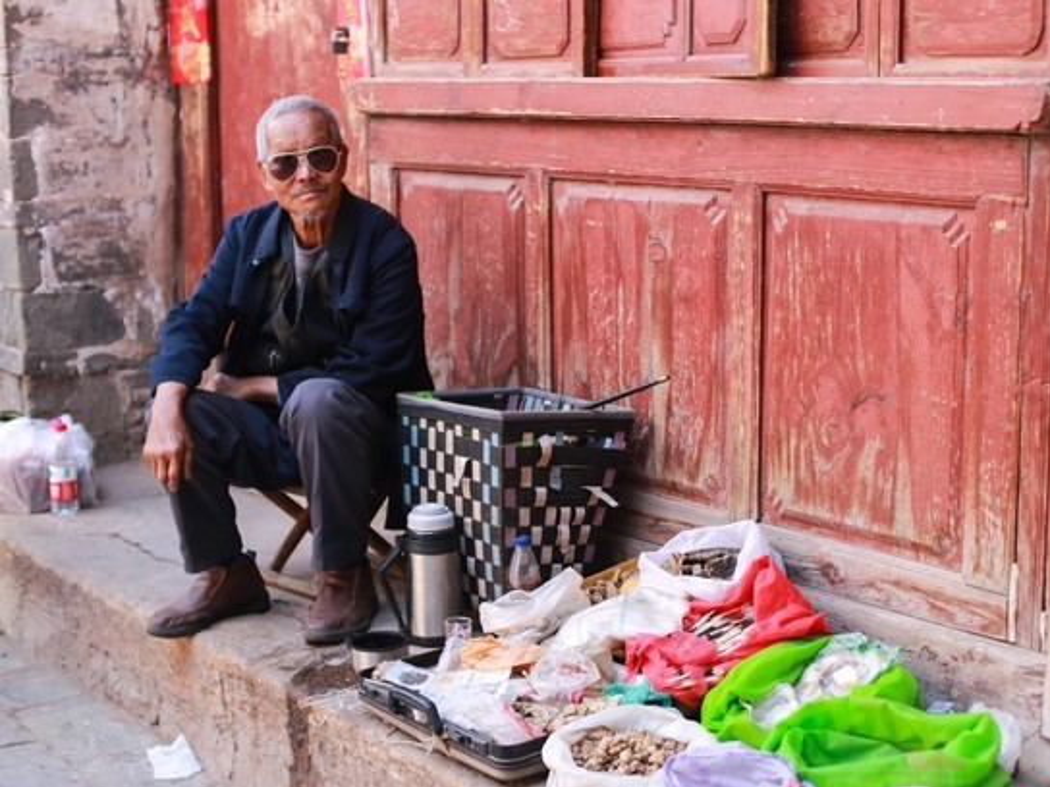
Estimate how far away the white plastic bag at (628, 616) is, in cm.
471.1
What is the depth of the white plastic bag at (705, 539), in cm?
478.5
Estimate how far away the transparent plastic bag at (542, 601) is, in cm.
487.5
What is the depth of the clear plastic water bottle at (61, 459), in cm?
690.6
